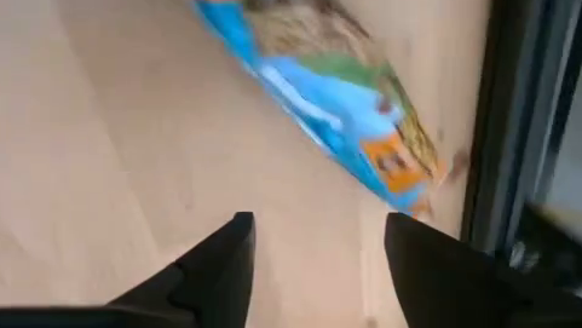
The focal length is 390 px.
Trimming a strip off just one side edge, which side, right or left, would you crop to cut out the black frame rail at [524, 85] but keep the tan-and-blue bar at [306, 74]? Right.
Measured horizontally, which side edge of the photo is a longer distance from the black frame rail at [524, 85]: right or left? Left.
